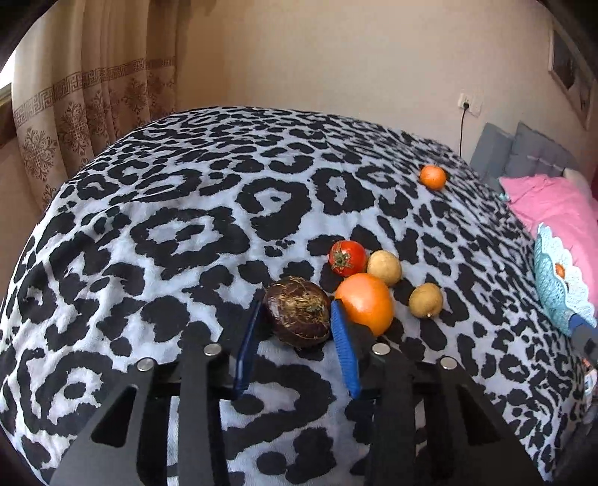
The nearer to the camera, of the dark brown fruit at x=297, y=311 and the leopard-print blanket at x=187, y=231, is the dark brown fruit.
From the lens, pixel x=117, y=251 is about 14.2 centimeters away.
Taking depth into account, the dark brown fruit at x=297, y=311 and the leopard-print blanket at x=187, y=231 are 11.4 centimeters apart.
The photo places the tomato at x=347, y=258 at a depth of 15.4 centimeters.
In camera coordinates, pixel x=362, y=432 has a depth of 9.3 centimeters.
The distance between the lens and pixel x=482, y=171 is 97.1 centimeters.
The distance from the camera to pixel x=163, y=203 is 17.4 centimeters.
